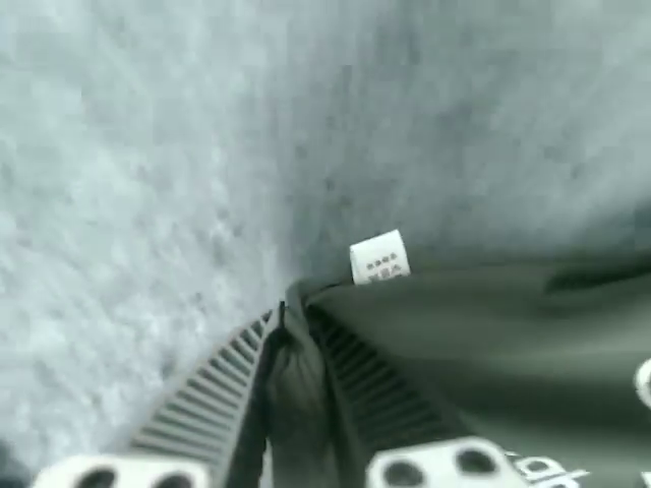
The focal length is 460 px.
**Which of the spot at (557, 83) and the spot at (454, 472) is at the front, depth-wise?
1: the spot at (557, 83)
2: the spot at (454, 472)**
2

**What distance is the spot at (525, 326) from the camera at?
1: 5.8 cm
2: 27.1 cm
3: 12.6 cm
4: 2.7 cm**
3

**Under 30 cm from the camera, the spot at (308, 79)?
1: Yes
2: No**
1

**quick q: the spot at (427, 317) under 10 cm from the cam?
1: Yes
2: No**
2

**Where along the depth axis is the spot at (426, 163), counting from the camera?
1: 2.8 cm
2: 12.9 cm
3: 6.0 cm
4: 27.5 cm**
2

